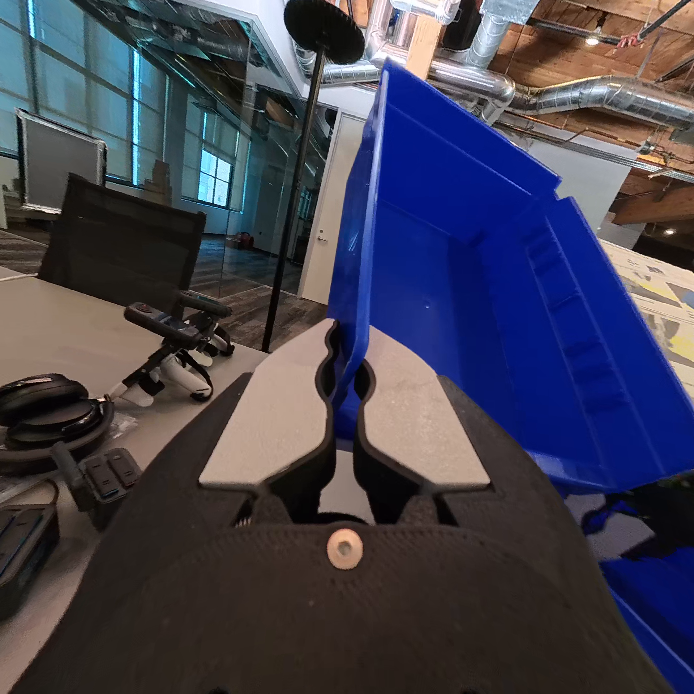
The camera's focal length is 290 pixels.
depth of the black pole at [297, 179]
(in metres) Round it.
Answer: 1.66 m
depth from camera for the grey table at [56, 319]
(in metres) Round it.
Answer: 0.69 m
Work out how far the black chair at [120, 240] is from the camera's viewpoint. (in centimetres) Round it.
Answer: 87 cm
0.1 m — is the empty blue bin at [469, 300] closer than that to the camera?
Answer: No
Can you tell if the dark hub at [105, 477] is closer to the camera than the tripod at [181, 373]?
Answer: Yes
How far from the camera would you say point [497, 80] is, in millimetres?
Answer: 2450 mm
